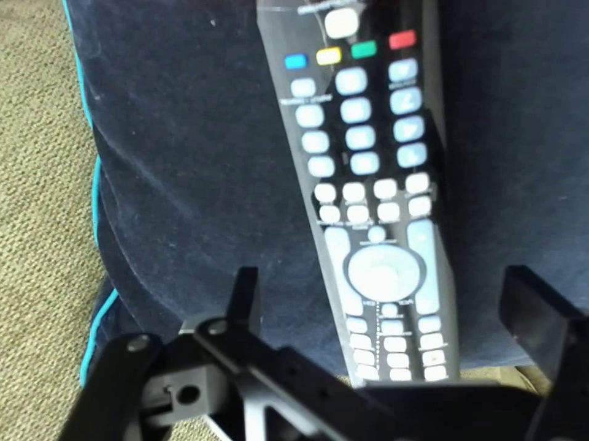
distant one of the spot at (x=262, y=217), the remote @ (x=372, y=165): the spot at (x=262, y=217)
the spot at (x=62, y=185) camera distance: 25.3 cm
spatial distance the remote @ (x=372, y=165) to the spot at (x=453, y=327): 7.8 cm
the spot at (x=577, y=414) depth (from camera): 7.5 cm
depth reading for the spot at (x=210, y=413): 11.4 cm
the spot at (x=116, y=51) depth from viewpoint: 17.3 cm
